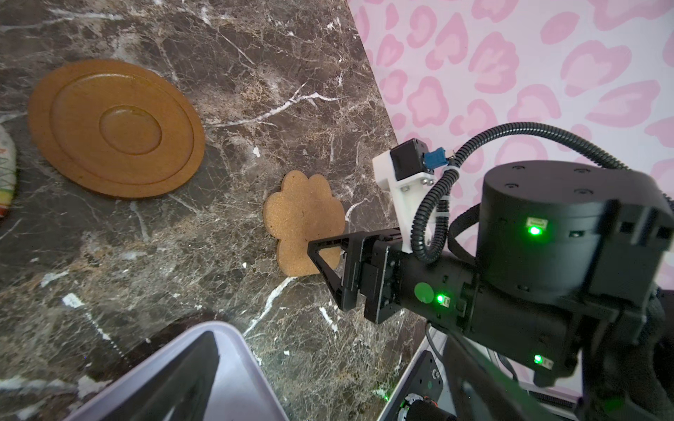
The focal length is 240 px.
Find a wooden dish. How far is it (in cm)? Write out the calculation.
Location: (117, 127)
Edges: (94, 190), (138, 66)
Span in the image = √((138 - 94)² + (190 - 66)²) = 132 px
True span ≈ 10.6 cm
Depth = focal length · true span / span in the image = 240 · 10.6 / 132 = 19.3 cm
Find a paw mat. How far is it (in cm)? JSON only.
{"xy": [304, 218], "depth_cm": 29.0}
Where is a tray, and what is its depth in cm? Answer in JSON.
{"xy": [237, 350], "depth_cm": 22.0}
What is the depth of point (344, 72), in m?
0.394
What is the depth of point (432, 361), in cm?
39.4
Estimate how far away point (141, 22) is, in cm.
22.1
